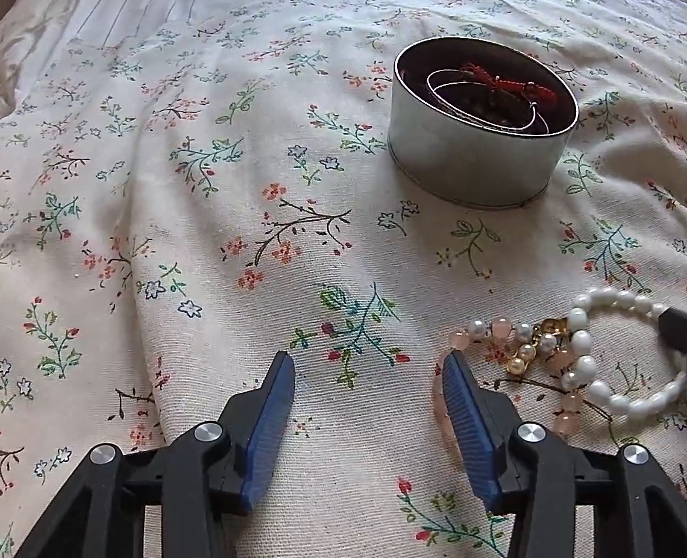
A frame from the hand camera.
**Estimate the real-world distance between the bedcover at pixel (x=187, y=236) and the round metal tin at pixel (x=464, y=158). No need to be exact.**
0.13m

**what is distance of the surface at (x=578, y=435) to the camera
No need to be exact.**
0.10m

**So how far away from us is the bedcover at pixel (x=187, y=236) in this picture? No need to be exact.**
0.16m

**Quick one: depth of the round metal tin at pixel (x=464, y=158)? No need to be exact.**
0.15m

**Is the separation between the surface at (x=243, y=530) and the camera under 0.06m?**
no

